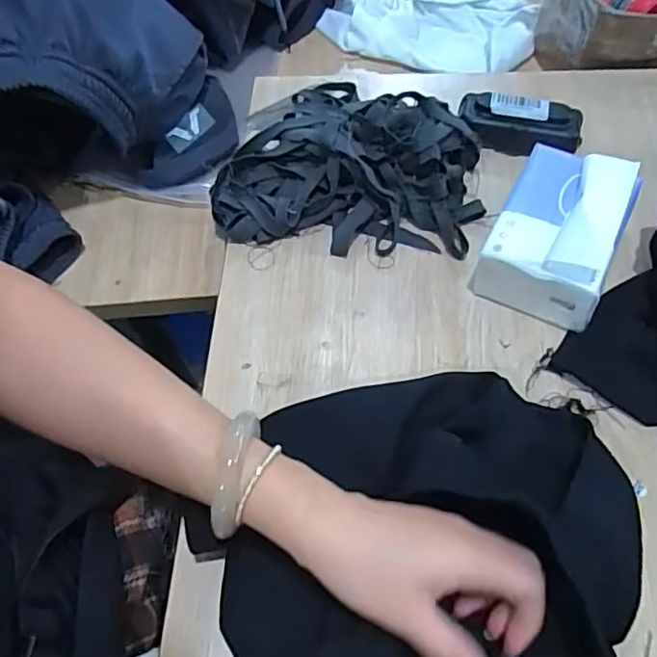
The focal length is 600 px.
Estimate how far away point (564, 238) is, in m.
0.416
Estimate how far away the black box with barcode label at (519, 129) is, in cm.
53.9
